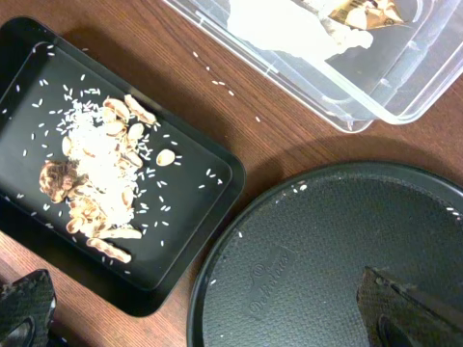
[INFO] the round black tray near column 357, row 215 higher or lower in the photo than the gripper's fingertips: higher
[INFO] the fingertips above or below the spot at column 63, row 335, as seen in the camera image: above
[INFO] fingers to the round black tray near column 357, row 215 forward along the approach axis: 21.1cm
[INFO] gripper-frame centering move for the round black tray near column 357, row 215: 15.9cm to the right; 11.5cm down
